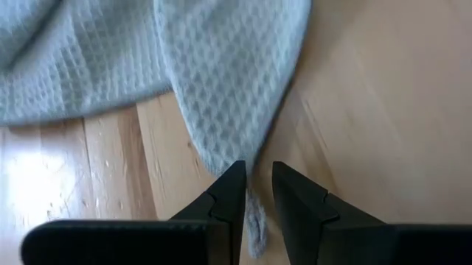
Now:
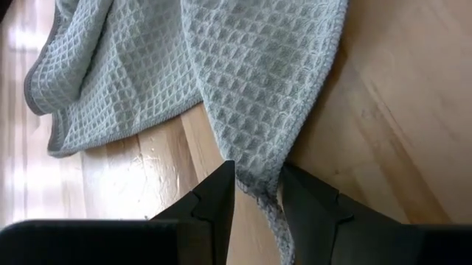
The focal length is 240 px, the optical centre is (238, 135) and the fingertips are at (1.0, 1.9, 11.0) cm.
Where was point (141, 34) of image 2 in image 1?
[104, 17]
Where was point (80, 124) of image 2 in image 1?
[11, 97]
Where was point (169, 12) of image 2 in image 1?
[135, 2]
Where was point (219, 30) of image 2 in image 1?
[195, 33]
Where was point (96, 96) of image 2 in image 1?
[39, 70]
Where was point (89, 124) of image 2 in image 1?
[24, 99]
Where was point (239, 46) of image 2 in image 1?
[213, 49]
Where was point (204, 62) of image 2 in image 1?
[179, 58]
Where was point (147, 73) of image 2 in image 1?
[104, 56]
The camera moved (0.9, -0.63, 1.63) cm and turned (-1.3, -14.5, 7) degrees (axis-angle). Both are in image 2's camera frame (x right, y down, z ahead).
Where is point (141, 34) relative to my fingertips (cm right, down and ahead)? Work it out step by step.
Same point in image 1: (104, 17)
Lens distortion: small
Corrected for the turn = (104, 17) rotated by (1.3, 14.5, -7) degrees = (162, 35)
Parallax in x = 162 − 141 = 21 px
Pixels from centre = 162 − 238 = -76 px
Depth = (focal length × move right − pixels from centre × move ahead) / parallax = (240 × 0.9 − (-76) × 1.63) / 21 = (216 − (-123.88)) / 21 = 339.88 / 21 = 16.2 cm
Right of the camera = (x − centre x) × depth / focal length = (141 − 238) × 16.2 / 240 = -6.5 cm
Down from the camera = (y − centre y) × depth / focal length = (34 − 135) × 16.2 / 240 = -6.8 cm
Offset = (right, down, depth) − fingertips = (-6.5, -6.8, 16.2) − (1.0, 1.9, 11.0) = (-7.5, -8.7, 5.2) cm
Would closing now pinch that exact spot? no
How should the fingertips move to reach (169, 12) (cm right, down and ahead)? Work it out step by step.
Same point in image 1: (135, 2)
Lens distortion: small
Corrected for the turn = (135, 2) rotated by (1.3, 14.5, -7) degrees = (186, 15)
Parallax in x = 186 − 169 = 17 px
Pixels from centre = 186 − 238 = -52 px
Depth = (focal length × move right − pixels from centre × move ahead) / parallax = (240 × 0.9 − (-52) × 1.63) / 17 = (216 − (-84.76)) / 17 = 300.76 / 17 = 17.7 cm
Right of the camera = (x − centre x) × depth / focal length = (169 − 238) × 17.7 / 240 = -5.1 cm
Down from the camera = (y − centre y) × depth / focal length = (12 − 135) × 17.7 / 240 = -9.1 cm
Offset = (right, down, depth) − fingertips = (-5.1, -9.1, 17.7) − (1.0, 1.9, 11.0) = (-6.1, -11.0, 6.7) cm
Would closing now pinch that exact spot? no
